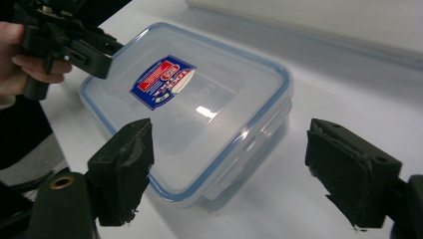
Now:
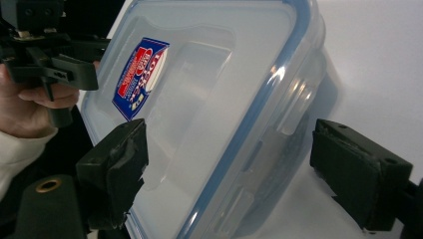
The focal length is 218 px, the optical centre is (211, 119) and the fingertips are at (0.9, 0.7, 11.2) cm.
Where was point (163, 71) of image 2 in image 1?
[189, 83]
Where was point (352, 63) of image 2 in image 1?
[296, 115]
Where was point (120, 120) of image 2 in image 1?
[140, 108]
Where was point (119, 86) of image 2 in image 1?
[139, 82]
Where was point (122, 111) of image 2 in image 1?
[143, 100]
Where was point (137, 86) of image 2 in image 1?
[162, 86]
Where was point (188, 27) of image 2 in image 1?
[210, 60]
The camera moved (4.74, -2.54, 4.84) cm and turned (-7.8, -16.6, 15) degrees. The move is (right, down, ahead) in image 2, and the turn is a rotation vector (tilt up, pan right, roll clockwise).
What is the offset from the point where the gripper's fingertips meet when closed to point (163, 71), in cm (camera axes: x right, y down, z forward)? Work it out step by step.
Same point in image 1: (189, 83)
Lens distortion: small
Corrected for the turn = (189, 83) rotated by (7.8, 16.6, -15) degrees = (239, 50)
Disparity in x = 239 − 163 = 76 px
Pixels from centre = 239 − 211 = 28 px
Depth = (focal length × move right − pixels from centre × move ahead) ÷ disparity = (218 × 4.74 − 28 × 4.84) ÷ 76 = (1033.32 − 135.52) ÷ 76 = 897.8 ÷ 76 = 11.8 cm
Right of the camera = (x − centre x) × depth ÷ focal length = (163 − 211) × 11.8 ÷ 218 = -2.6 cm
Down from the camera = (y − centre y) × depth ÷ focal length = (71 − 119) × 11.8 ÷ 218 = -2.6 cm
Offset = (right, down, depth) − fingertips = (-2.6, -2.6, 11.8) − (0.9, 0.7, 11.2) = (-3.5, -3.3, 0.6) cm
Between the fingers? no
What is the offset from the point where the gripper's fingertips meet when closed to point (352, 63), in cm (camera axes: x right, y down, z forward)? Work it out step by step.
Same point in image 1: (296, 115)
Lens distortion: small, but the point shifts too little to triangulate reliably
Depth by eye ≈ 12.3 cm
Right of the camera ≈ 8.1 cm
Down from the camera ≈ -3.2 cm
Offset = (right, down, depth) − fingertips = (8.1, -3.2, 12.3) − (0.9, 0.7, 11.2) = (7.2, -3.9, 1.1) cm
Between the fingers? no
